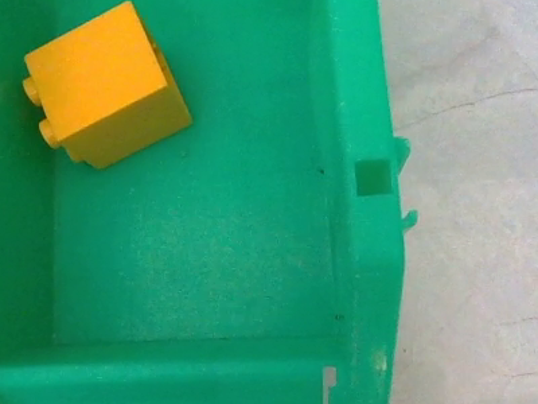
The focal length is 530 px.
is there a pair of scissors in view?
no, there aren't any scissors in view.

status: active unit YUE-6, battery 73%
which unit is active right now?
the active unit is YUE-6.

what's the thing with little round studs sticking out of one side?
it's a toy building block.

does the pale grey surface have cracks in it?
yes, there are a few thin cracks in it.

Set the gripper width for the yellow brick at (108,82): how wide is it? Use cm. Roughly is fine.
4 cm

